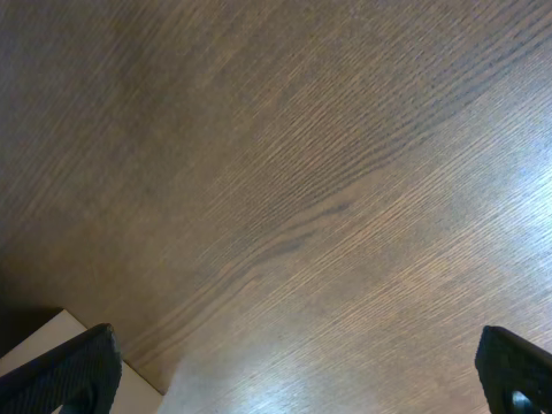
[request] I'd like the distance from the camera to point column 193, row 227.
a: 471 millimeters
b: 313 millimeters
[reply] b
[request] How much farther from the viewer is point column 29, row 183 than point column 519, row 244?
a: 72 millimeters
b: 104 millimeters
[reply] a
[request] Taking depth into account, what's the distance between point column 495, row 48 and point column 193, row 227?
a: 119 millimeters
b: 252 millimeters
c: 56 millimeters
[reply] b
